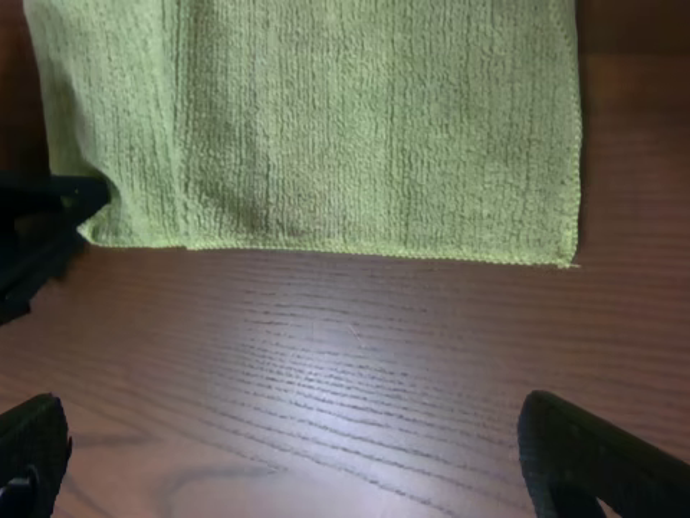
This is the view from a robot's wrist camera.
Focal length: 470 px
> Left or right of the gripper: the cloth at (x=355, y=127)? Reply in plain English.
Right, judging by the image.
> how far in front of the tool tip is the cloth at (x=355, y=127), along the approach
Give it in cm. Reply in plain English.
14.0 cm ahead.
> Teleop check: in the wrist view, should I jog up or down to line up with the cloth at (x=355, y=127), and how far? Give it in cm. Reply in plain English.
3.8 cm up.
